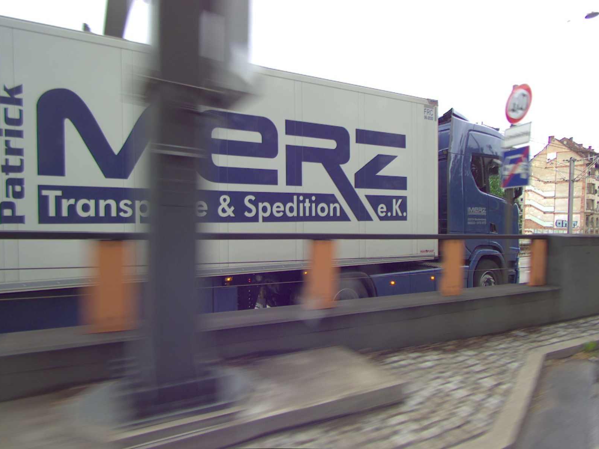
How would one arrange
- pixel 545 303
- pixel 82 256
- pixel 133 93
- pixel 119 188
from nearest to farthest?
pixel 133 93, pixel 82 256, pixel 119 188, pixel 545 303

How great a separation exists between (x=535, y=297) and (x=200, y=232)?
519cm

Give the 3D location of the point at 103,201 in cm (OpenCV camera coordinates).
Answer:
(-233, -26, 426)

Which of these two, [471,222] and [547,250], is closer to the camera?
[547,250]

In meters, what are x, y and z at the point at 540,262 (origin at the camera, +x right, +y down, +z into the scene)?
(3.66, 0.55, 5.84)

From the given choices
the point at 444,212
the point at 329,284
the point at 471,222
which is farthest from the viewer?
the point at 471,222

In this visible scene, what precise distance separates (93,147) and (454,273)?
4.69 m

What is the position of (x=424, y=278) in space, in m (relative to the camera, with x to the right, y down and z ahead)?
(2.32, 0.97, 7.03)

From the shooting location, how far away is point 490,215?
8.20m

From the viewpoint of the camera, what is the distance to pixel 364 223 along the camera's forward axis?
20.4 feet

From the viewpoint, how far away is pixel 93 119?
418 centimetres

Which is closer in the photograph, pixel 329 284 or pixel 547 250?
pixel 329 284

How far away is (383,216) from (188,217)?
4.71 m

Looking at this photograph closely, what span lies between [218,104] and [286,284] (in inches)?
137

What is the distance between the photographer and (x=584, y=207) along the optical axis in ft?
264

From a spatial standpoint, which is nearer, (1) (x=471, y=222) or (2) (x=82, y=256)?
(2) (x=82, y=256)

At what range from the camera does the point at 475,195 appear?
26.0 ft

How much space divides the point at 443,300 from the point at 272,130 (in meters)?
3.15

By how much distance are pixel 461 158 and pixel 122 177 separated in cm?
665

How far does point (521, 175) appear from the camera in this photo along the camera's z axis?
5797mm

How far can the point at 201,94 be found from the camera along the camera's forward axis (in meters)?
2.24

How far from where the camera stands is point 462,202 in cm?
767

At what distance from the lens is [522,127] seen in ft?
19.0
